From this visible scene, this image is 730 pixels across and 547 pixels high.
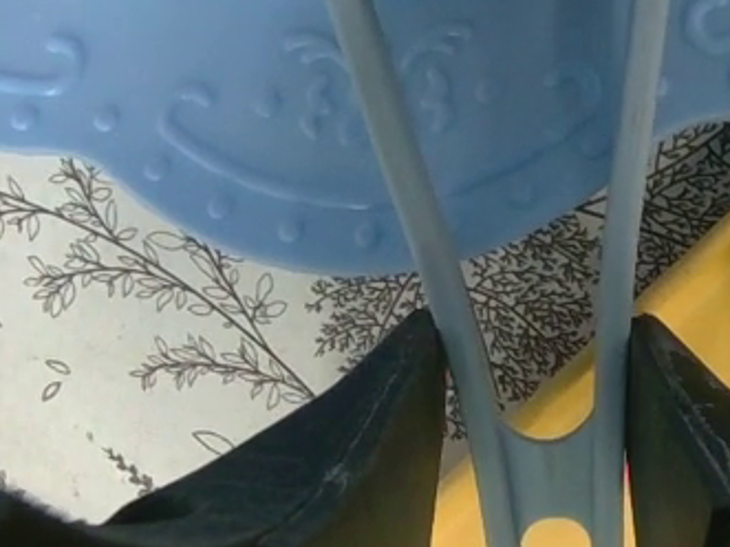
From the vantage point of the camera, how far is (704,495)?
77 mm

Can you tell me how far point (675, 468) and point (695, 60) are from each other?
0.225 feet

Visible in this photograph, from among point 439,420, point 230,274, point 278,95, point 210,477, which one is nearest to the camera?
point 210,477

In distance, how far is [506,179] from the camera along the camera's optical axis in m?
0.14

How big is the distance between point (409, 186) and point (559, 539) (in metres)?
0.07

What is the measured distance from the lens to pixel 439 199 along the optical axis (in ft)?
0.48

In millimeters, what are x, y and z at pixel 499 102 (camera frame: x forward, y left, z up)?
(145, -21, 26)

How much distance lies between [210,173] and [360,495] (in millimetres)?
87

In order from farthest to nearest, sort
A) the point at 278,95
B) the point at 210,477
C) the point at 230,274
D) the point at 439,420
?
the point at 230,274 → the point at 278,95 → the point at 439,420 → the point at 210,477

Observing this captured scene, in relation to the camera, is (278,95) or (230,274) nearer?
(278,95)

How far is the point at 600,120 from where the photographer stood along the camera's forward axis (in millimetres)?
139

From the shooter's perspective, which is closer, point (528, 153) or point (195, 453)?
point (528, 153)

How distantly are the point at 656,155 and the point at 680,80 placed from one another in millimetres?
22

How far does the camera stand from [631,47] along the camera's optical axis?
13.3 cm

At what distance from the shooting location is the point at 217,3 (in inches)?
6.39

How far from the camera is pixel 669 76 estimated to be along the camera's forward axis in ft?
0.44

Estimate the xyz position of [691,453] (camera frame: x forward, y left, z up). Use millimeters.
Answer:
(86, -30, -17)

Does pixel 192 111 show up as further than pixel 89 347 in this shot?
No

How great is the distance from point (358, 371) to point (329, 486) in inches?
1.32

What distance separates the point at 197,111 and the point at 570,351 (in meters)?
0.07

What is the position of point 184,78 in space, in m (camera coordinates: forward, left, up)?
(0.162, 0.029, 0.032)

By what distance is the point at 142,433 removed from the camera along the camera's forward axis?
0.20m

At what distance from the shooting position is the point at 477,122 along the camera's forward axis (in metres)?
0.15
